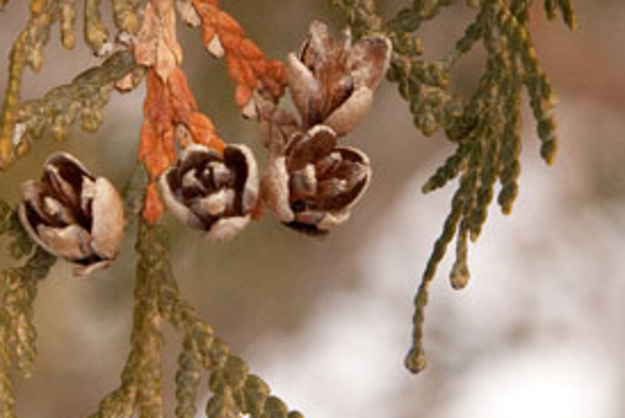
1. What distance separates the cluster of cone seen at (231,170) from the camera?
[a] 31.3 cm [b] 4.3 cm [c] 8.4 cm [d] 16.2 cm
d
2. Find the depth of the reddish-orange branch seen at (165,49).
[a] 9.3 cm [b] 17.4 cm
b
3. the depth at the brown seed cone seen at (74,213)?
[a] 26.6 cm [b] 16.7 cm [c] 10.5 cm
b
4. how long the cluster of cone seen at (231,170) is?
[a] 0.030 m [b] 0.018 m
a
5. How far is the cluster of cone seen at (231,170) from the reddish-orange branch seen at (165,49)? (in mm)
16 mm
